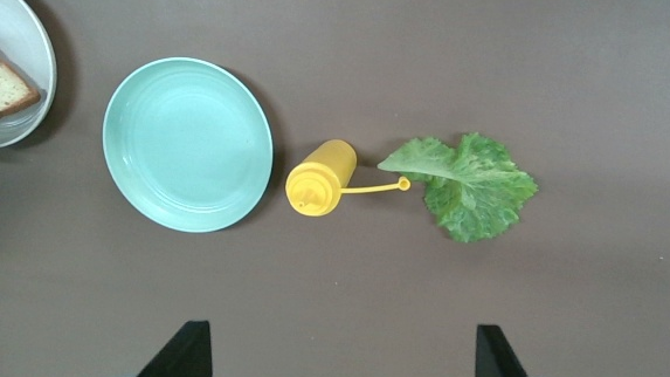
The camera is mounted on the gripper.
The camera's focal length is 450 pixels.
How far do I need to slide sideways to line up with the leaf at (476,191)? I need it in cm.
right 12.3 centimeters

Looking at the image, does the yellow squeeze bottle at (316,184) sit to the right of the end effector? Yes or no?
no

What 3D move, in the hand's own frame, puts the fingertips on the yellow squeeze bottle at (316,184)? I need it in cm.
left 3.7 centimeters, up 2.3 centimeters, forward 21.3 centimeters

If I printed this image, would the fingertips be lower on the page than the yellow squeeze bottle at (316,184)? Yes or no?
yes

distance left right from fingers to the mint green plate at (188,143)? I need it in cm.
left 20.5 centimeters

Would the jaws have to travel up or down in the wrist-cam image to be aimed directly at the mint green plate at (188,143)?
up

